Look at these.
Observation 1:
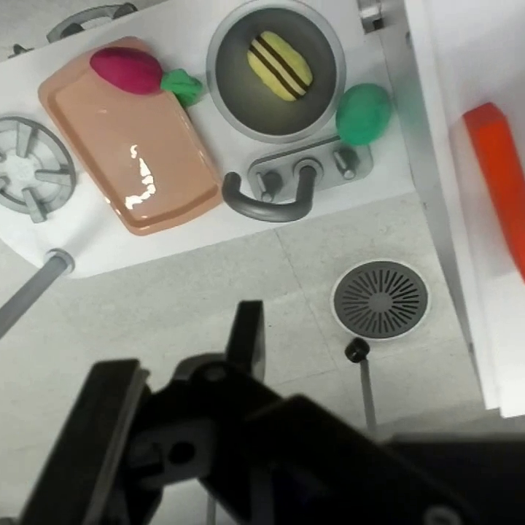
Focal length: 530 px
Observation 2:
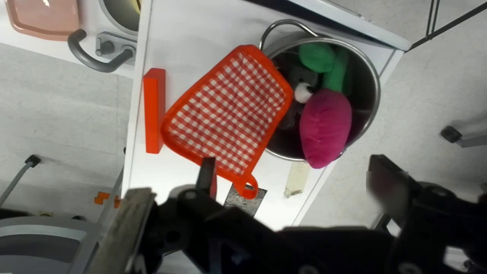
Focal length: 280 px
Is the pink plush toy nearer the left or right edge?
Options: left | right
right
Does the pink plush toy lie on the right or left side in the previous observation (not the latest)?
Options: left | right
left
